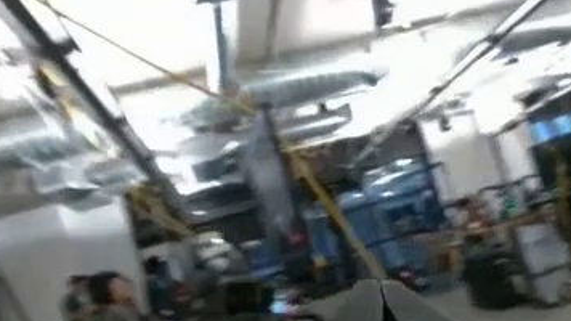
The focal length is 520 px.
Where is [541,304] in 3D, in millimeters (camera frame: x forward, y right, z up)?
(4497, 2375, -1324)

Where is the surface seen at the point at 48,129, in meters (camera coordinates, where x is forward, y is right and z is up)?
(4.549, -1.955, 0.247)

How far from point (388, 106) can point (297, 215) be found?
15.714 feet

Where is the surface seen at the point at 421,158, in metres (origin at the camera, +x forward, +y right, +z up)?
(5.920, 1.577, 0.026)

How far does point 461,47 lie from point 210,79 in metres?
2.524

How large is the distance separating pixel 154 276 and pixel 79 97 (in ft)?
5.994

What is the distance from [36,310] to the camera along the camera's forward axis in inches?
196.13

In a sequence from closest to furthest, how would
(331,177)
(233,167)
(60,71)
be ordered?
1. (60,71)
2. (233,167)
3. (331,177)

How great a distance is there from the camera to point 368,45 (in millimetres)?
4918

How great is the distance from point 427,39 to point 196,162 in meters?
2.623

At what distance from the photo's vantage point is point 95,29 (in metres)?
4.066

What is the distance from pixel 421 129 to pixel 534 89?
1317 millimetres

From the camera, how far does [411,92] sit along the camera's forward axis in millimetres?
5665

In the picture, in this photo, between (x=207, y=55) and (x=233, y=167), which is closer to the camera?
(x=207, y=55)

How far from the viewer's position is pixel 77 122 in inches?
183.08

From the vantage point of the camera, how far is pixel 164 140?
5421mm

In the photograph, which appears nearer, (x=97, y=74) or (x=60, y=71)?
(x=60, y=71)

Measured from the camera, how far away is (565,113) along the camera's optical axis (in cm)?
547.7

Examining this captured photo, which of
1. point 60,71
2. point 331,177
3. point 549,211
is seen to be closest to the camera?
point 60,71

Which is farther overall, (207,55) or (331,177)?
(331,177)

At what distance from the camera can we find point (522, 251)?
4.890 m

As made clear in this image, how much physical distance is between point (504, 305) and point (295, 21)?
3317mm

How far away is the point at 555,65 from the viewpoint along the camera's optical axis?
548.7 cm
